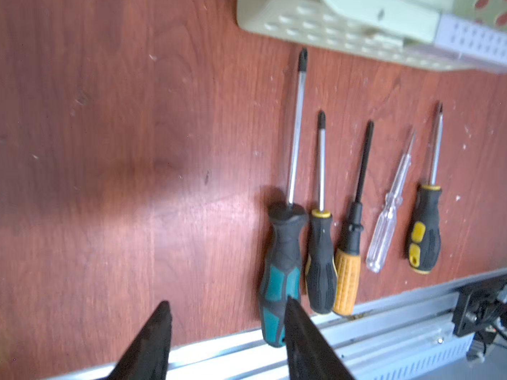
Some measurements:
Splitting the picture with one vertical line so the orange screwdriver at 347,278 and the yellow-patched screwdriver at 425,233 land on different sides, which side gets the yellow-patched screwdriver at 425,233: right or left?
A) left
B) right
B
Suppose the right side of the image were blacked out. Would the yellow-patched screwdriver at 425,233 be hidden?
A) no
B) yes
B
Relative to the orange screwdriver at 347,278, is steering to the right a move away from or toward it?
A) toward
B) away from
A
